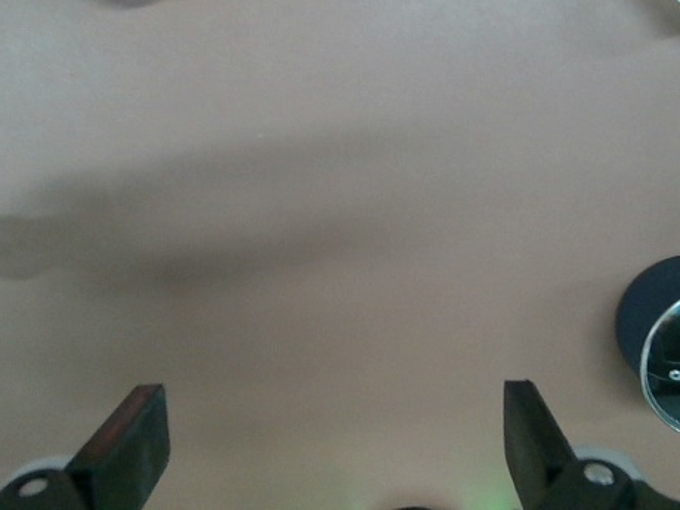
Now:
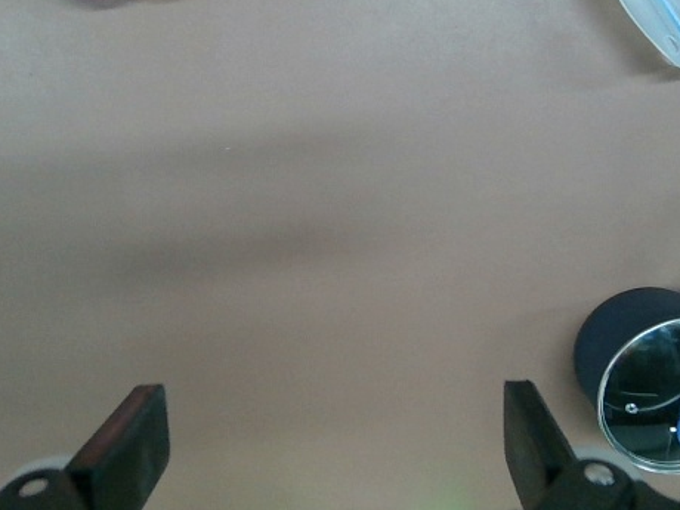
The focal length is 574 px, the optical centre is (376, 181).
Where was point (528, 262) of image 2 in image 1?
[563, 234]
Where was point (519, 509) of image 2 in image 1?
on the gripper
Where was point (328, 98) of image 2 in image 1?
[355, 80]
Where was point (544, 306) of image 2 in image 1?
[582, 278]
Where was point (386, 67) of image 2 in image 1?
[410, 45]
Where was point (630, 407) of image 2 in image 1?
[675, 374]
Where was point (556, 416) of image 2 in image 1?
[600, 388]
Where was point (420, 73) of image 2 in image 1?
[445, 49]
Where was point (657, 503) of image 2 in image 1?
on the gripper
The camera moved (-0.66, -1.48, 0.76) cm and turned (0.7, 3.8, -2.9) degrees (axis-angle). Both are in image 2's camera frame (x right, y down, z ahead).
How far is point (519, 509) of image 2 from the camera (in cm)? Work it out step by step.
Same point in image 1: it moves with the camera, so can't triangulate
Depth by eye ≈ 69.0 cm
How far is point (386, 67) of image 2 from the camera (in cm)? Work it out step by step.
Same point in image 1: (410, 45)
Lens distortion: small
Corrected for the turn = (410, 45) rotated by (-0.7, -3.8, 2.9) degrees = (378, 54)
Disparity in y = 54 − 67 = -13 px
Pixels from centre = 54 − 181 = -127 px
Depth = (focal length × move down − pixels from centre × move ahead) ÷ disparity = (574 × (-1.48) − (-127) × 0.76) ÷ (-13) = (-849.52 − (-96.52)) ÷ (-13) = -753 ÷ (-13) = 57.9 cm
